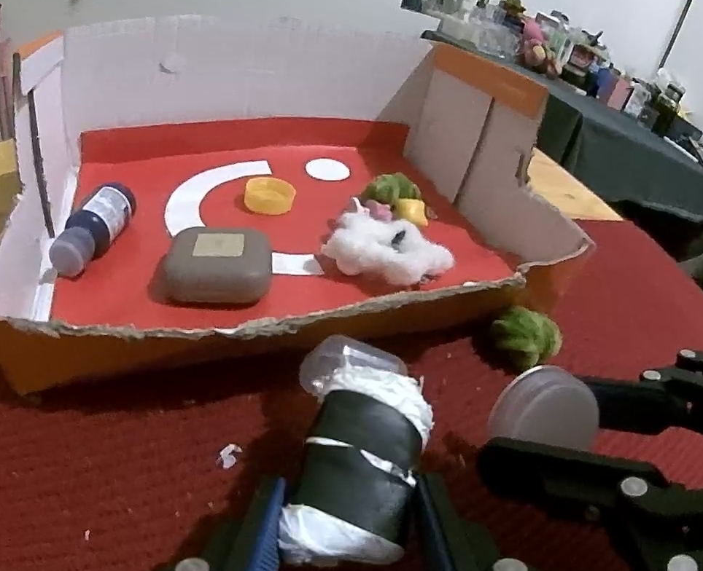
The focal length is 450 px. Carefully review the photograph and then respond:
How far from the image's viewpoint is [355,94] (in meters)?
0.33

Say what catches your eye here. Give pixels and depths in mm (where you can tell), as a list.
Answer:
- clear plastic container (349, 358)
- black-and-white roll (361, 465): 105 mm

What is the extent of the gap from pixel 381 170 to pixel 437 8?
123.0 cm

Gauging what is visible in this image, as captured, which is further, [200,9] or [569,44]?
[569,44]

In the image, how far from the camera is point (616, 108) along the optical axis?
4.170 feet

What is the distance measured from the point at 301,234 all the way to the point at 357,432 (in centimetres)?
15.7

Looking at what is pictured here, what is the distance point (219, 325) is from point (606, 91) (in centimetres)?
155.7

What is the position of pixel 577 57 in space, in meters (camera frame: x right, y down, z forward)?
(0.700, -0.768, 1.170)

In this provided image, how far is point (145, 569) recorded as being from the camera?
10.6 cm

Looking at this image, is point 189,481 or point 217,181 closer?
point 189,481

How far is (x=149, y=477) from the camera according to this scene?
0.13 m

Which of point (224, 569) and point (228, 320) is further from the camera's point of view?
point (228, 320)

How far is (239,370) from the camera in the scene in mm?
173

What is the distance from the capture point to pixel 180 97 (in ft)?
0.92

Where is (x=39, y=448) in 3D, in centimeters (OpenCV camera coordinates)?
(-11.5, 5.4, 12.7)

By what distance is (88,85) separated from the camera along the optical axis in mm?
240

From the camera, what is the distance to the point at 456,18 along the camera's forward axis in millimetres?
1188

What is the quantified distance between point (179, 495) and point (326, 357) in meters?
0.07
